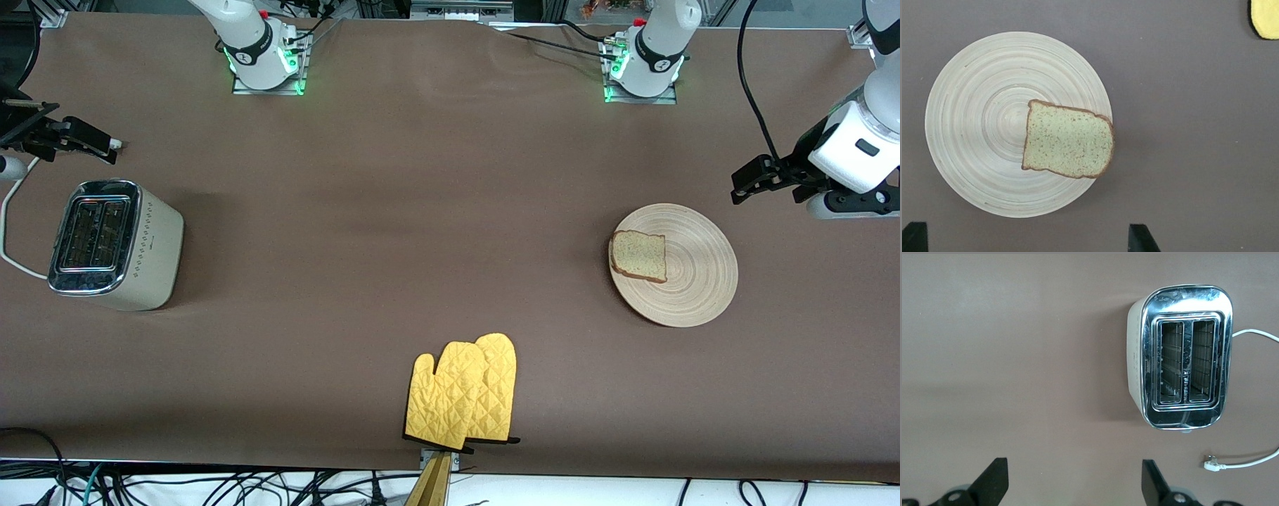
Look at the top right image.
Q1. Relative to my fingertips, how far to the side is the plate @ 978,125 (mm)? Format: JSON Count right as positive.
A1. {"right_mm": -111}

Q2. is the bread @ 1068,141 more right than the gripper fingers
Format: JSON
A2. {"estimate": true}

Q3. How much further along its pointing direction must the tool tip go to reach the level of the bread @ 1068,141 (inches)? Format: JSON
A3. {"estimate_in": 14.6}

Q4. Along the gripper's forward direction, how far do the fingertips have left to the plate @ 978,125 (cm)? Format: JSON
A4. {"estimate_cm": 40.1}

